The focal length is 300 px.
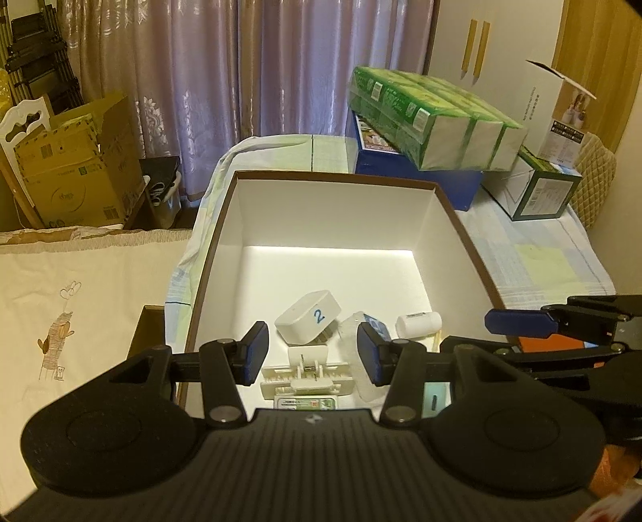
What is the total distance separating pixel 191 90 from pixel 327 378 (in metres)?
1.473

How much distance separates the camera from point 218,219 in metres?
0.262

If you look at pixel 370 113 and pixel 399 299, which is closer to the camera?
pixel 399 299

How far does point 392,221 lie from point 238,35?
3.958 feet

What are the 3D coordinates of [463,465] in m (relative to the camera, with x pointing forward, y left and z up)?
(0.041, -0.028, -0.040)

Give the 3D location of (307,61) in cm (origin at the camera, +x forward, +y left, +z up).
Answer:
(118.4, 3.1, 89.8)

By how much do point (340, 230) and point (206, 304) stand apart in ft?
0.703

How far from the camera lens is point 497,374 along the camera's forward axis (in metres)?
0.072

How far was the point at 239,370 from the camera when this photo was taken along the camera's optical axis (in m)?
0.097

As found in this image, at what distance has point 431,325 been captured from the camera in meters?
0.307

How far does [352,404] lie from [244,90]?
135.3 centimetres

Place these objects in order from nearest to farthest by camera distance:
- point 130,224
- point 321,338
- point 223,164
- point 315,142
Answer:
point 321,338
point 223,164
point 315,142
point 130,224

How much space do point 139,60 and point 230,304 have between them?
1.439 metres

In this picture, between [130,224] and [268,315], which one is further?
[130,224]

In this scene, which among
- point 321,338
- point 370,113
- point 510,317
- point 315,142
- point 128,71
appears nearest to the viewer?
point 510,317

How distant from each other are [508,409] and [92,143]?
39.45 inches

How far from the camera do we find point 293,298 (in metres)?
0.345

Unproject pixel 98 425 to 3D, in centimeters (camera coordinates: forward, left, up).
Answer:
(4.5, 4.8, -3.8)

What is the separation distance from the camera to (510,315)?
6.51 inches

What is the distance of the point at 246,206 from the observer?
1.137 feet

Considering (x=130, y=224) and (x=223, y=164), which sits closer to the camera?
(x=223, y=164)

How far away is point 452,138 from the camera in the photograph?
378mm

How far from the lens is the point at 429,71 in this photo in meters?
1.164
